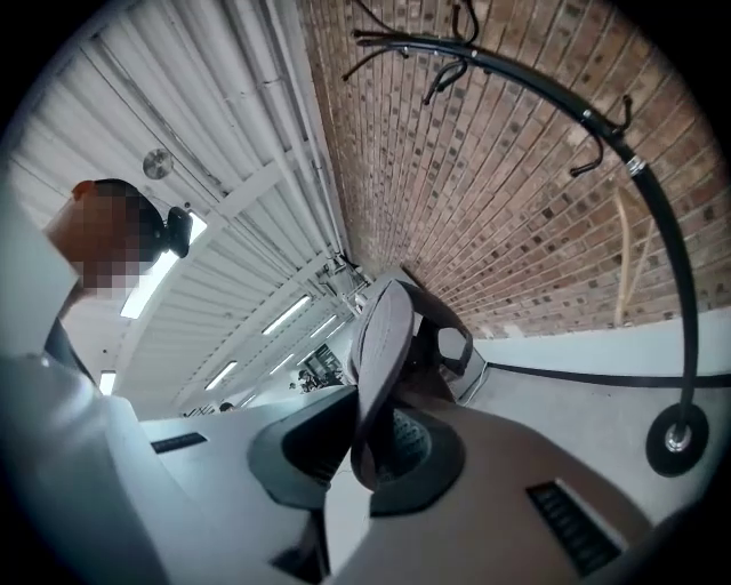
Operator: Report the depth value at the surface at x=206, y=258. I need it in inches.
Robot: That's 58.8 inches.
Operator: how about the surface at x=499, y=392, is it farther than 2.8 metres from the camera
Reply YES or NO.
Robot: NO
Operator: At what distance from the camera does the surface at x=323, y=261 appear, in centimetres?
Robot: Roughly 311.6 centimetres from the viewpoint.
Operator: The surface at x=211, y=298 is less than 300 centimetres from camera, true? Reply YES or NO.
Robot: YES
